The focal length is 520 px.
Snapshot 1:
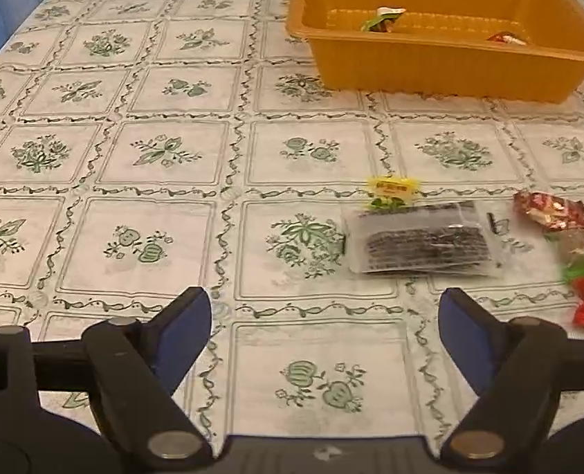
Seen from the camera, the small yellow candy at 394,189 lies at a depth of 11.9 inches.
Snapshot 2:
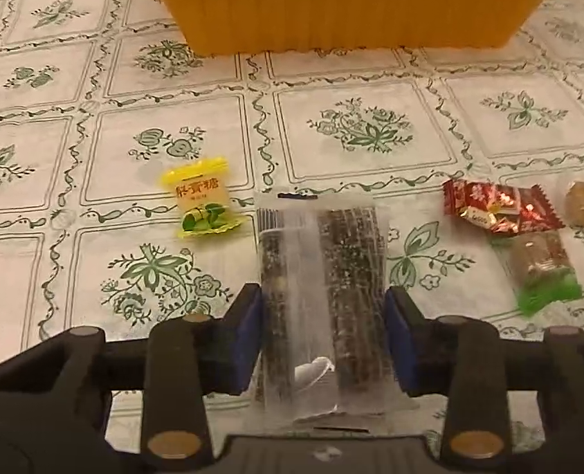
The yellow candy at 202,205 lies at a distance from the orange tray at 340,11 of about 5.7 inches.
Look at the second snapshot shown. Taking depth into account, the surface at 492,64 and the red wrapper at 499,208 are 5.5 inches apart.
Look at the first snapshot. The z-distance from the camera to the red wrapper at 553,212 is 11.0 inches.
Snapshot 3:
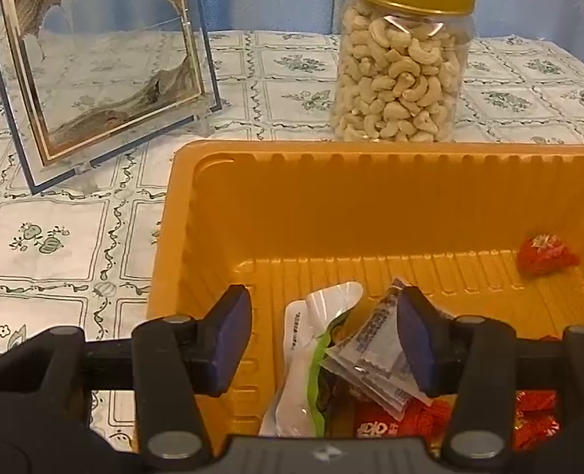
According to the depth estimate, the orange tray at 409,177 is 10.8 inches from the camera.
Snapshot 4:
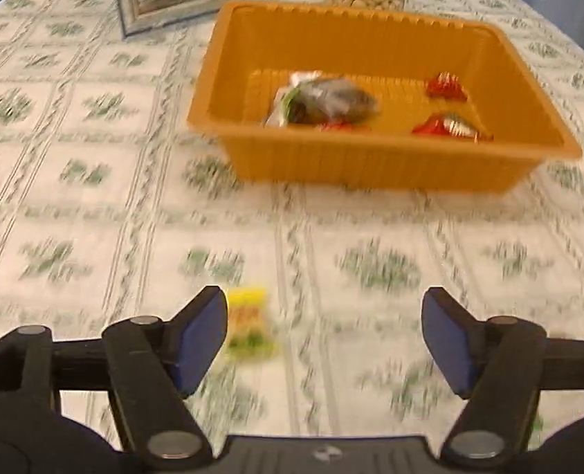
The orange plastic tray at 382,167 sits 13.5 inches from the camera.
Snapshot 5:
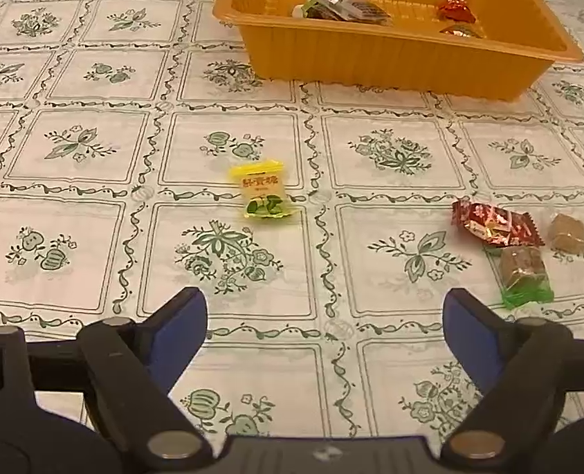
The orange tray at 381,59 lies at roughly 13.5 inches from the camera.
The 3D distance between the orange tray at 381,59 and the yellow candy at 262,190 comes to 5.6 inches.
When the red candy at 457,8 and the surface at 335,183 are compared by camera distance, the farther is the red candy at 457,8.
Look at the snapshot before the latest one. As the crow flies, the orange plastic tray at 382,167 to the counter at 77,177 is 8.6 inches.
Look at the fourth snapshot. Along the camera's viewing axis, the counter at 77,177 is 13.9 inches out.
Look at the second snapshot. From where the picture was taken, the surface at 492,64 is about 11.8 inches away.
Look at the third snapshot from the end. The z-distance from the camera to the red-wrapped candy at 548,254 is 11.3 inches.
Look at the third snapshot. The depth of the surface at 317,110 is 17.3 inches.
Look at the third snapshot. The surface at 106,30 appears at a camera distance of 12.6 inches.
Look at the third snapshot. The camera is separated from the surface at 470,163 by 10.7 inches.
